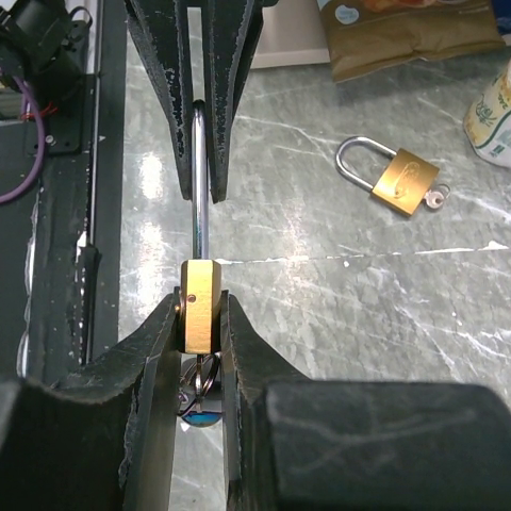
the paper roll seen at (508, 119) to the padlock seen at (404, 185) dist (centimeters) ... 11.4
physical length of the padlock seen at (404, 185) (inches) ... 4.3
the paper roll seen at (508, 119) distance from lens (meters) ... 0.417
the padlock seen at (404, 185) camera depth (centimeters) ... 46.4
